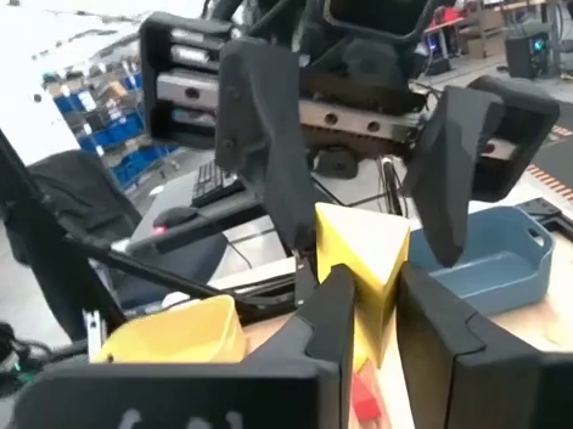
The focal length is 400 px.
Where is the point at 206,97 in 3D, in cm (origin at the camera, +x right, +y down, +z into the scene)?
(-3.4, -5.0, 17.4)

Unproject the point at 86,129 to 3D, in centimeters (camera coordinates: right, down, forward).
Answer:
(-194.1, -83.7, 407.7)

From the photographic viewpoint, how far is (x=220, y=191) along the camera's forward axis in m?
1.095

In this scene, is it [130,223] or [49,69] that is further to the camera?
[49,69]

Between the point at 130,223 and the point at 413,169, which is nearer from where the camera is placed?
the point at 413,169

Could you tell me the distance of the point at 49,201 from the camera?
1.949ft

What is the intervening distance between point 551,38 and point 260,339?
197.26 inches

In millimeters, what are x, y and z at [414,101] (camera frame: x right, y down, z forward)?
(59, -52, 177)

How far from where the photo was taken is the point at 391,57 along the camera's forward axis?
17.4 cm

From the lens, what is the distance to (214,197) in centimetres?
109.5

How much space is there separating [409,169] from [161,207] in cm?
108.6

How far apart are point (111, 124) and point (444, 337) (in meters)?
4.694

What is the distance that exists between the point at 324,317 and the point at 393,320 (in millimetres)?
38

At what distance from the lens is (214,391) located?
36mm

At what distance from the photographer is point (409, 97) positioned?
0.576 ft

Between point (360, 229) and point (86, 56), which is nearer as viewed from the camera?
point (360, 229)

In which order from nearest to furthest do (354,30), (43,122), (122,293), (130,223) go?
(354,30), (122,293), (130,223), (43,122)

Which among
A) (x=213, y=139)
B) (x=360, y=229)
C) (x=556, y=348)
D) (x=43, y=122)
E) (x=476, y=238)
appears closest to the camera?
(x=360, y=229)

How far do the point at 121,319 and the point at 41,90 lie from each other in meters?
3.863

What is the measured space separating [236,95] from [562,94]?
455.5 centimetres

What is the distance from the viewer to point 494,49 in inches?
177.17

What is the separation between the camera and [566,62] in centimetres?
408.7

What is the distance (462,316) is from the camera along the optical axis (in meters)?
0.069
